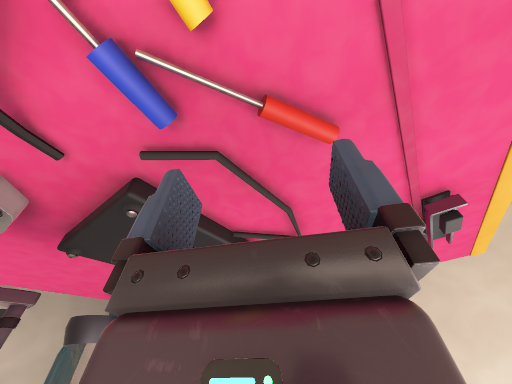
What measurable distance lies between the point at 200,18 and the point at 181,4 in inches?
0.74

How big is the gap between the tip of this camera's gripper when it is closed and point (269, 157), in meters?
0.25

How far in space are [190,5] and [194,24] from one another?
0.046 ft

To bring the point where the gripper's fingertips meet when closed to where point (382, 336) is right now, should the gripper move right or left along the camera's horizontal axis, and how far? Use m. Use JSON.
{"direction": "right", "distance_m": 0.028}

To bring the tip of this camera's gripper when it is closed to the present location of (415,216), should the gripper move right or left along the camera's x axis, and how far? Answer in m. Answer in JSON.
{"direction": "right", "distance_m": 0.055}

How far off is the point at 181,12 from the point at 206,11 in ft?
0.08

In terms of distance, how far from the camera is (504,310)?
1444 mm

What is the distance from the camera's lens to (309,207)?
500 mm

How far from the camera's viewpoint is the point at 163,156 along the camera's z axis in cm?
32.9

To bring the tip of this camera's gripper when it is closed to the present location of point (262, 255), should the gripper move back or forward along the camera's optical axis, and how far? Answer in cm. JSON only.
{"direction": "back", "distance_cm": 6.7}

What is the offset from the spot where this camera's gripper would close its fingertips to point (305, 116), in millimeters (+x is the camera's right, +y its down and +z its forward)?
(72, -102, 154)

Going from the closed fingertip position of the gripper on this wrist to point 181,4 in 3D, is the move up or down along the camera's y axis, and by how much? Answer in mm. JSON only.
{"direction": "up", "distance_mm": 170}

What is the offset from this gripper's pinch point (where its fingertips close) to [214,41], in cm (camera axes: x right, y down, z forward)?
(-5.1, -17.1, 10.1)

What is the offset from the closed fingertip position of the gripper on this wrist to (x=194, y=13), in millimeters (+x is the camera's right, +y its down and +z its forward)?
(-62, -166, 59)

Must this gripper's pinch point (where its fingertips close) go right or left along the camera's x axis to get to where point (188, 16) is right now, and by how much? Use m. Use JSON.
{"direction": "left", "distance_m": 0.068}

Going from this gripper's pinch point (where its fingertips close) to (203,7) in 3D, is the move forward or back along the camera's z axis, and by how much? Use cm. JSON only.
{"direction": "forward", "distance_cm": 5.9}

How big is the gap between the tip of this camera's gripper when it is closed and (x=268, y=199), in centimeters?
33.6

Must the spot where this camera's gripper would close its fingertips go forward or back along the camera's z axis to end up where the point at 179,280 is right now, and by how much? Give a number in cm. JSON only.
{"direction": "back", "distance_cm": 6.7}

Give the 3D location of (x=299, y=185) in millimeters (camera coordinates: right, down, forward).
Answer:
(98, -15, 434)

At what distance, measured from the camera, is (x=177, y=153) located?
0.33 meters
